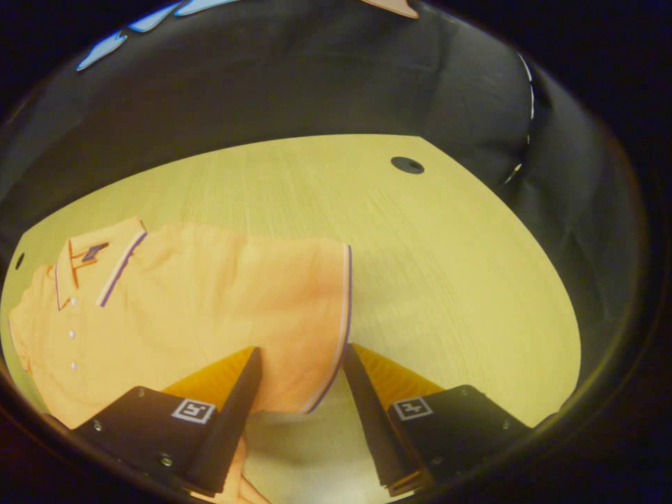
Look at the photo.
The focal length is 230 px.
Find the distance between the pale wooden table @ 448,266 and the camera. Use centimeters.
19.9
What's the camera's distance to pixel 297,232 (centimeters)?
21.2
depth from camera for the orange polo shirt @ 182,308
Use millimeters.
155
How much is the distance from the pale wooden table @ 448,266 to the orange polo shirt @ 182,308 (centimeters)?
24.9
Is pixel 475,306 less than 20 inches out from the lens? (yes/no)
yes
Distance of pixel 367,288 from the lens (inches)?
7.0
